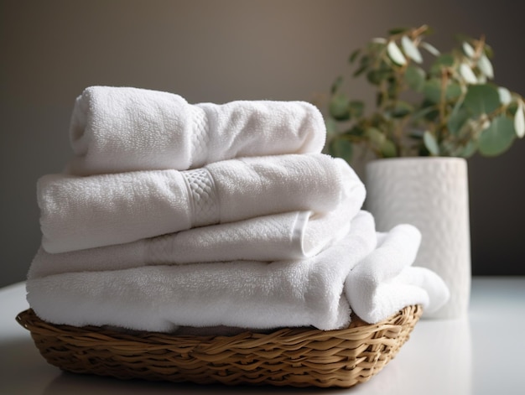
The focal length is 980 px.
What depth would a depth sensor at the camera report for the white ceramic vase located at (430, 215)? ~127.0 centimetres
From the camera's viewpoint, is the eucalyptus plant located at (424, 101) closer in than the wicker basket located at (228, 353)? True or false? false
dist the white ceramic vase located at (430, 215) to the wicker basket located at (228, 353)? ~49.0 centimetres
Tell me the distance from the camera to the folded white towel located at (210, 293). ~86.1 centimetres
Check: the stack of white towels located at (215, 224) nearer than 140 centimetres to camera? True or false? true
